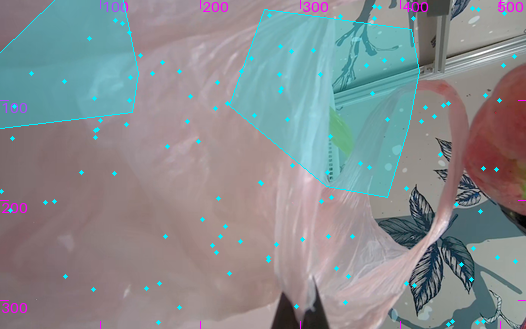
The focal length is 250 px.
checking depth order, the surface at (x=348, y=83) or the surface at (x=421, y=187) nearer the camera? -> surface at (x=421, y=187)
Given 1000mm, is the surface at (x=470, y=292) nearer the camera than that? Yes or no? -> Yes
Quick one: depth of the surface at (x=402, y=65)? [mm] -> 820
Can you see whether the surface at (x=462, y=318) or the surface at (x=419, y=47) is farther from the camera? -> surface at (x=419, y=47)
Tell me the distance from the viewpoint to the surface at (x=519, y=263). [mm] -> 589
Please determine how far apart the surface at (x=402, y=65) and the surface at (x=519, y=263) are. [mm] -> 630
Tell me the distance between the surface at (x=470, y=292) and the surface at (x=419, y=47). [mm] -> 679
